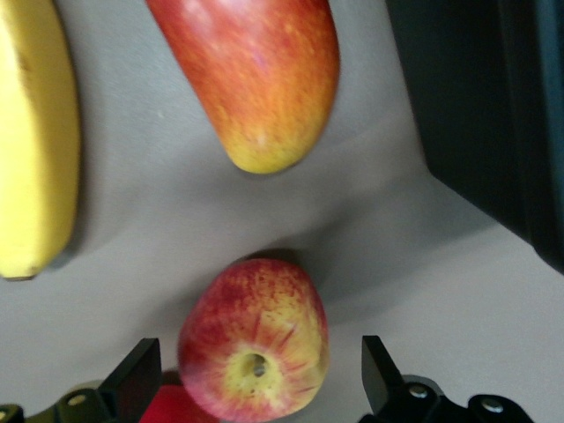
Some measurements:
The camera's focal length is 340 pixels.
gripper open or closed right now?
Open

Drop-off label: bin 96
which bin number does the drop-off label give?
Bin 96

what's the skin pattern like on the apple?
It has mottled red streaks and specks over yellow, with a yellow patch around the small dark hollow.

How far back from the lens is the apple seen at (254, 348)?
Around 14.3 centimetres.

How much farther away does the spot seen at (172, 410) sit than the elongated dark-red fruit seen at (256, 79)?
Around 7.1 centimetres.

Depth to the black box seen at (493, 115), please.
Around 9.9 centimetres.

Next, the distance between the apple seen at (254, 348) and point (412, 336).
Around 12.0 centimetres.

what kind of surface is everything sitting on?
It's a plain, smooth light grey surface.

